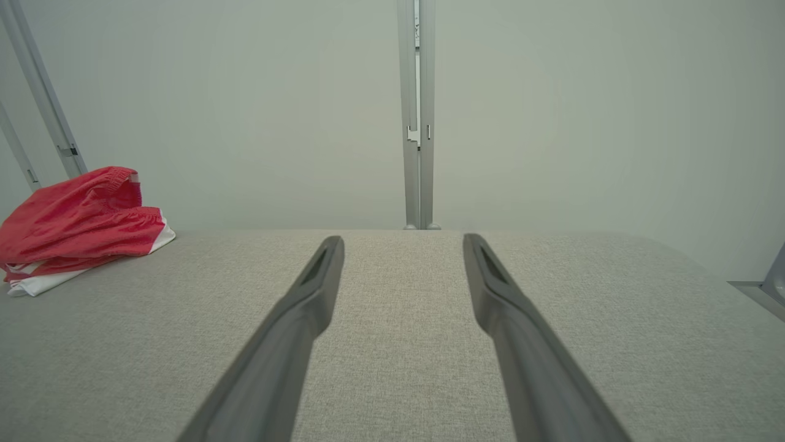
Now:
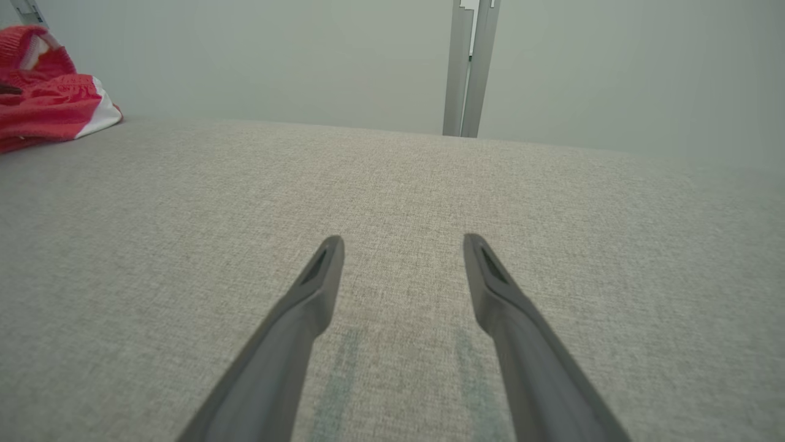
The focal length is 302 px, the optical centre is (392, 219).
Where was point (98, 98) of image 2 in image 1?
[162, 225]
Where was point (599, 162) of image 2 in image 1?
[495, 241]
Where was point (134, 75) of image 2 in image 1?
[154, 194]
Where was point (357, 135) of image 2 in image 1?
[347, 236]
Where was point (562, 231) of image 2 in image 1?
[465, 283]
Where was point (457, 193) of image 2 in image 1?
[410, 269]
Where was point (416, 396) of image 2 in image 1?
[394, 360]
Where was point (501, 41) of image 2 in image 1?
[438, 158]
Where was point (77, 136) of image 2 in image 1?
[150, 252]
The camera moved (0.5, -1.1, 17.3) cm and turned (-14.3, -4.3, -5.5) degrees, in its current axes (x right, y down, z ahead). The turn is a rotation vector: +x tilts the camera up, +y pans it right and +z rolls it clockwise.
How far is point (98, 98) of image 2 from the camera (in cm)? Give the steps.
Same point in image 1: (162, 225)
Lens distortion: too large to triangulate
Estimated depth ≈ 34.9 cm
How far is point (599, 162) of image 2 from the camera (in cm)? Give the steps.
Same point in image 1: (495, 241)
Lens distortion: small
With the camera's turn undone = (495, 241) rotated by (14.3, 4.3, 5.5) degrees = (523, 176)
Parallax in x = 523 - 599 = -76 px
Pixels from centre = 523 - 392 = 131 px
Depth = (focal length · move right - pixels from centre · move ahead) / parallax = (302 · 0.5 - 131 · 17.3) / (-76) = (151 - 2266.3) / (-76) = -2115.3 / (-76) = 27.8 cm
